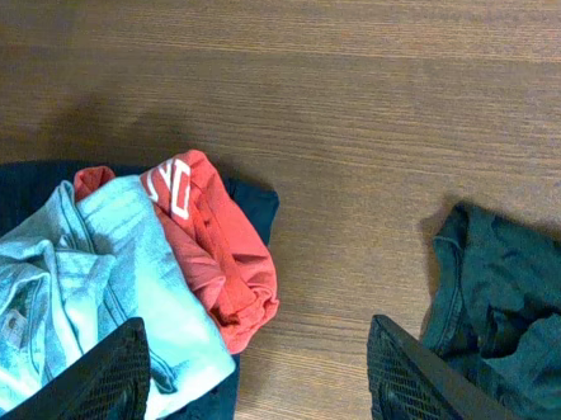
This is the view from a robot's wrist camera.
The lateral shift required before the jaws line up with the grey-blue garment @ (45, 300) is 142 millimeters left.
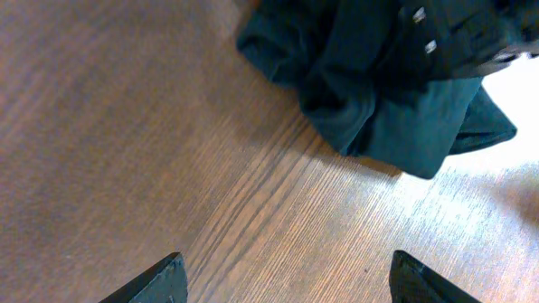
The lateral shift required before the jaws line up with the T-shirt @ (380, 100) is 67 millimeters right.
